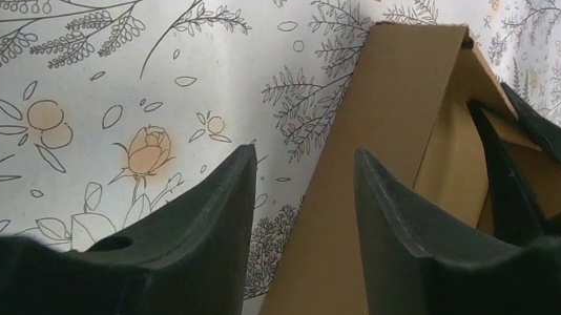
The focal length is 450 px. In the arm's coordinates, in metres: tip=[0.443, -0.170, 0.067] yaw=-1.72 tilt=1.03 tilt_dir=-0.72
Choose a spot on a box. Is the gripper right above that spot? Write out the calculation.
Box: at (401, 92)
Where the gripper would land: (218, 134)
Offset right in the picture: about 0.076 m
Offset up in the picture: about 0.017 m
Picture right, in the arm's axes = (cos(yaw), sin(yaw)) = (cos(-1.72), sin(-1.72)) = (-0.149, -0.989)
Picture up, in the arm's axes = (-sin(yaw), cos(yaw)) = (0.989, -0.149)
Move = offset right * picture right + offset up * picture up = 0.076 * (-0.149, -0.989) + 0.017 * (0.989, -0.149) = (0.005, -0.078) m
Goal = tip + move = (0.443, -0.170) + (0.005, -0.078) = (0.448, -0.248) m
Distance to move = sqrt(0.005^2 + (-0.078)^2) = 0.078 m
Lined up (within 0.02 m)? 0.078 >= 0.02, so no
